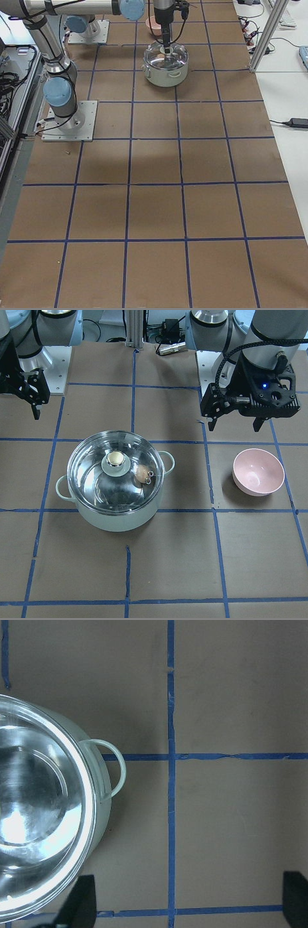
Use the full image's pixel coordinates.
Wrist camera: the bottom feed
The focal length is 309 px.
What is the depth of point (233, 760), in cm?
46.9
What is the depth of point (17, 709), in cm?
32.5
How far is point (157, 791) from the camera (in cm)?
46.4
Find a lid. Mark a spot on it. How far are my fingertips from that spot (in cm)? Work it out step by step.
Where the fingertips would meet: at (186, 879), depth ≈ 16.0 cm
Lid: at (23, 808), depth ≈ 42.0 cm
Forward = object depth - fingertip depth = 42.0 - 16.0 = 26.0 cm
Right of the fingertips ≈ -20.3 cm
Down from the fingertips ≈ -0.4 cm
Distance = sqrt(forward^2 + right^2 + down^2) = sqrt(26.0^2 + (-20.3)^2 + (-0.4)^2) = 33.0 cm
